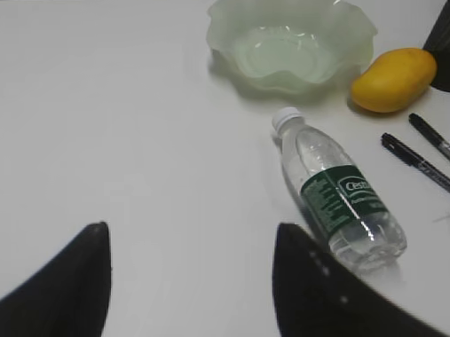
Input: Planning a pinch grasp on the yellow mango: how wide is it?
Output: 6.0 cm
